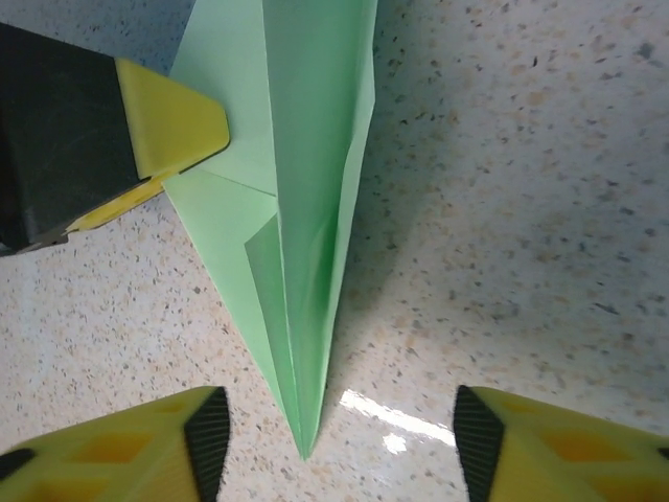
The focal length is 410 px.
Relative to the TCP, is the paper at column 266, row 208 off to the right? No
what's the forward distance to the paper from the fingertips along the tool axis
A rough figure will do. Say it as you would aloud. Seven centimetres
